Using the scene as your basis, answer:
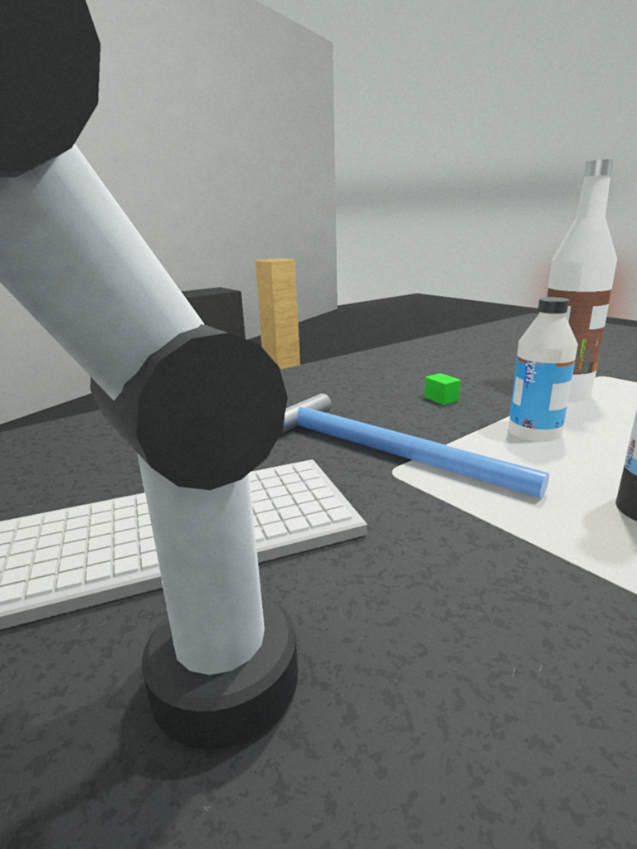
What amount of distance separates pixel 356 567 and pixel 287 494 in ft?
0.339

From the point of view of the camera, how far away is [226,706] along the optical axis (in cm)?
24.1

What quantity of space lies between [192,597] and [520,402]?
18.16 inches

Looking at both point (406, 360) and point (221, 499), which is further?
point (406, 360)

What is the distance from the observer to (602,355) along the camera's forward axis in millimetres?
911

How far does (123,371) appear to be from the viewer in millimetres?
185

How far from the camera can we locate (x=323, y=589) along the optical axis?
361 mm

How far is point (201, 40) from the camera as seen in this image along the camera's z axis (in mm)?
3382

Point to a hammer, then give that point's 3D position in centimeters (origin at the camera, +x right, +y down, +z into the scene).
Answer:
[415, 448], at (10.3, 2.5, 52.5)

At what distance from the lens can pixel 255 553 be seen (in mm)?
255

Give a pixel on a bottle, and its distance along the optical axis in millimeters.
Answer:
(543, 374), 547 millimeters

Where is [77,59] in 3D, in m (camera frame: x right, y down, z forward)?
(-0.064, -0.097, 0.132)

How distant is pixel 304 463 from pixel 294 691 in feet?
0.837

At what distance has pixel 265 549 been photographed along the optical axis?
38.6 centimetres

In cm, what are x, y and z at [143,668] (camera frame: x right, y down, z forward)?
(-9.3, 12.9, 26.3)

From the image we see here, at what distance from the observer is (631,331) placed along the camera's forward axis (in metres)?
1.080

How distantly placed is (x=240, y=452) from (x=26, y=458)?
486 mm

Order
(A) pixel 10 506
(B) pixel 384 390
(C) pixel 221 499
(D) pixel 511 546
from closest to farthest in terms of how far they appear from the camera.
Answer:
1. (C) pixel 221 499
2. (D) pixel 511 546
3. (A) pixel 10 506
4. (B) pixel 384 390

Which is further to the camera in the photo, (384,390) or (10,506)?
(384,390)
